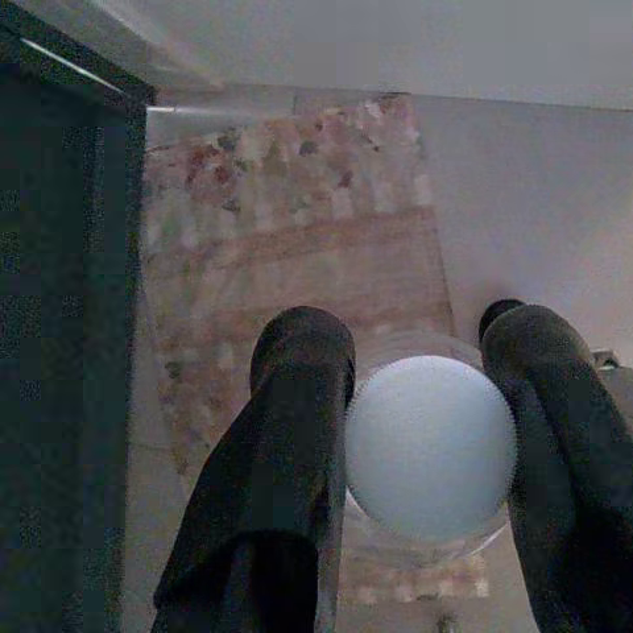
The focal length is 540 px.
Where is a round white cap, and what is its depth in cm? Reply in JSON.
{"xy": [429, 442], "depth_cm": 8.0}
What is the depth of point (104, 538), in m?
0.696
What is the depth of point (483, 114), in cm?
60.5
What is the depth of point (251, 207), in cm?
65.3
